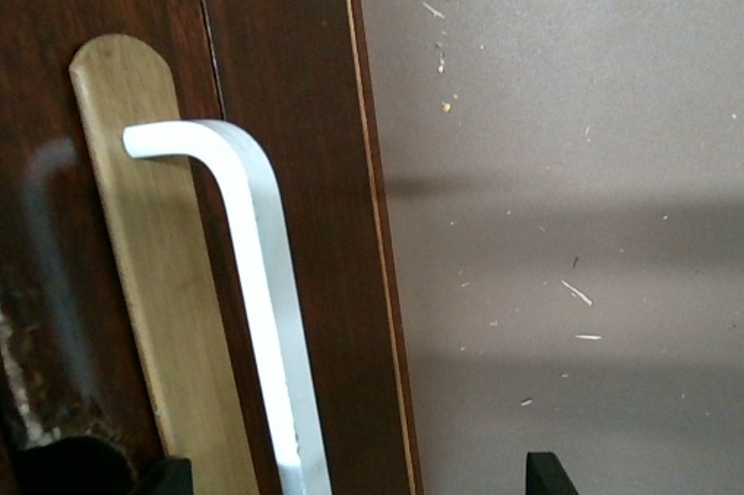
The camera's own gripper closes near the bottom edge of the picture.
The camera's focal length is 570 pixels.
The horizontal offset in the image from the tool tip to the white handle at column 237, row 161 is 0.025 meters to the left.
